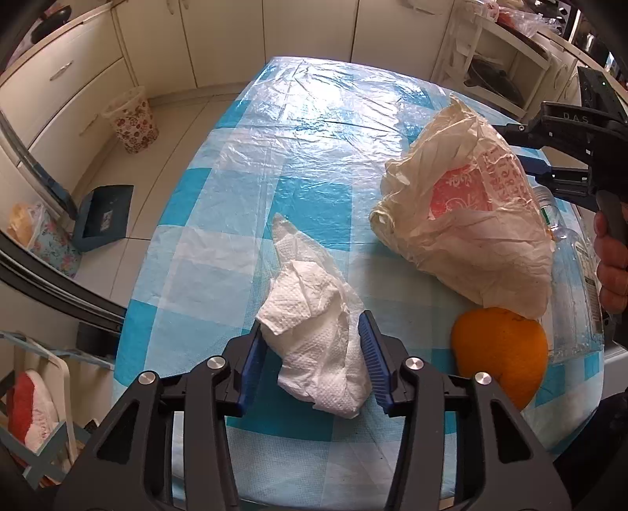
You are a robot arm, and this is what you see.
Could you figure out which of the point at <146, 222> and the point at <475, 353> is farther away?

point at <146, 222>

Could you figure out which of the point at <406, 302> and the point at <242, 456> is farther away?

point at <406, 302>

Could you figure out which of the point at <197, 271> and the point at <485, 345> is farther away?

point at <197, 271>

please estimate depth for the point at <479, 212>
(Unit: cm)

9.8

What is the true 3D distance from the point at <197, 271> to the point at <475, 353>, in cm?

16.8

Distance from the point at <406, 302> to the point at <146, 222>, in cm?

77.6

